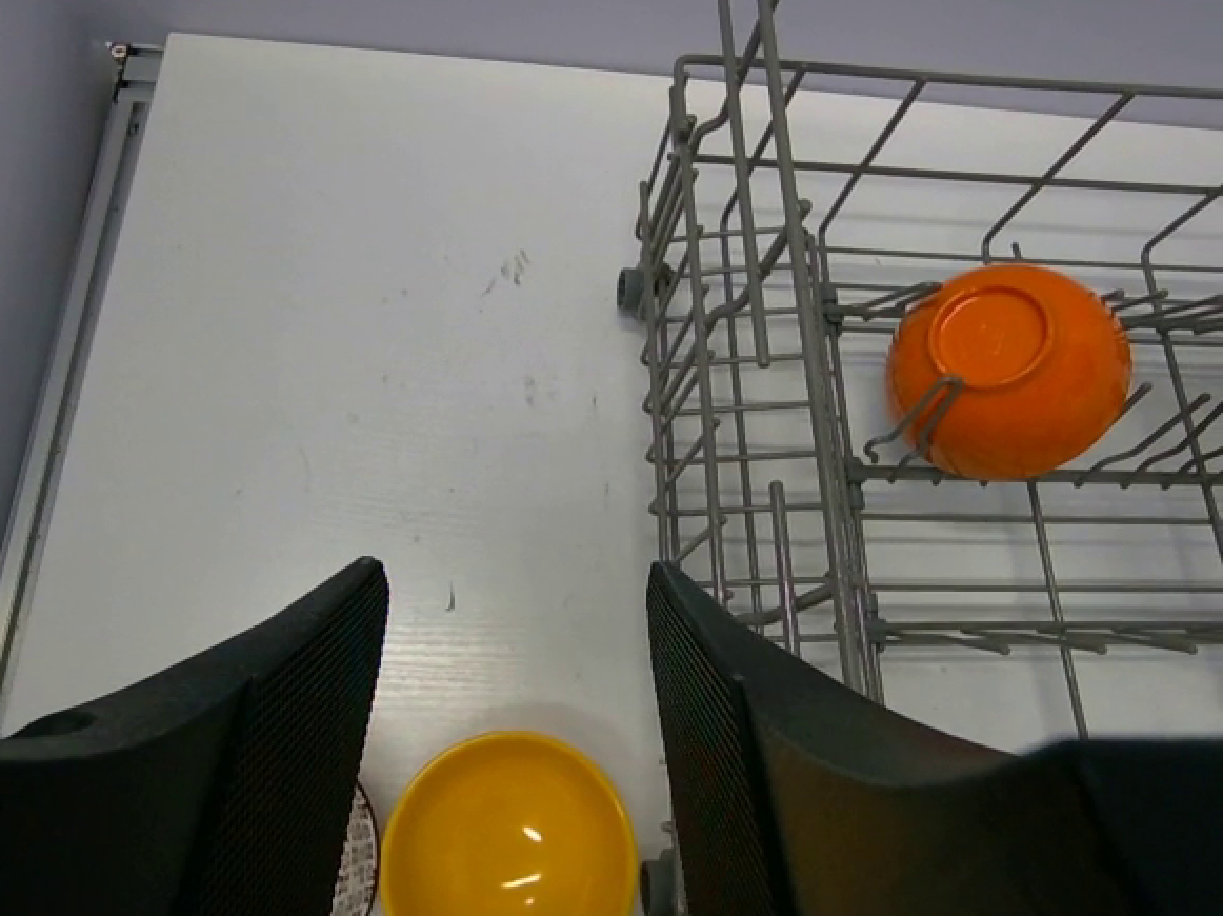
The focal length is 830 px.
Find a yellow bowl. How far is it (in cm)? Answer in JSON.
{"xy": [510, 858], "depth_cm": 38.9}
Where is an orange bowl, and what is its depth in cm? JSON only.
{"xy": [1034, 346], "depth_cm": 38.8}
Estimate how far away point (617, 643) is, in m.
0.450
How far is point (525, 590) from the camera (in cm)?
45.6
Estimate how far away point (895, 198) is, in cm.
56.6
